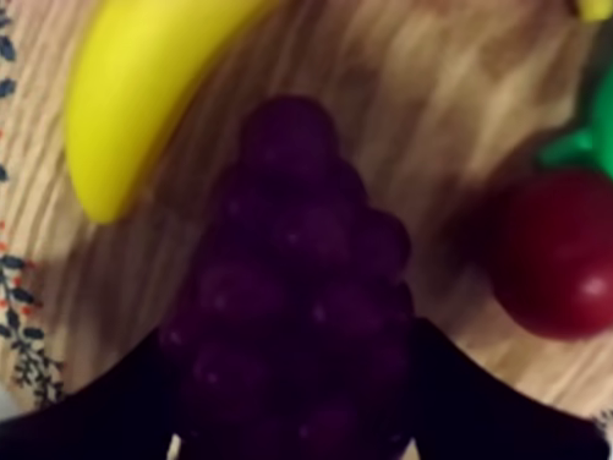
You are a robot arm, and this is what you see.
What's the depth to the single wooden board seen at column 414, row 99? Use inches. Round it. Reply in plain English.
The range from the camera to the single wooden board seen at column 414, row 99 is 5 inches.
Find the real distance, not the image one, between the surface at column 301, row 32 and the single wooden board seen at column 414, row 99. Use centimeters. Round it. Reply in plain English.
The direct distance between the surface at column 301, row 32 and the single wooden board seen at column 414, row 99 works out to 3 centimeters.
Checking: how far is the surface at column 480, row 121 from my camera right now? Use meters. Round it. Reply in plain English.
The range from the camera to the surface at column 480, row 121 is 0.12 meters.
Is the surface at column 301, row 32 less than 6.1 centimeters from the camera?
No.
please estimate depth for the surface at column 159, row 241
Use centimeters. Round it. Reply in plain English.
The surface at column 159, row 241 appears at a camera distance of 13 centimeters.
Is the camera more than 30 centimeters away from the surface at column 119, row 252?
No.
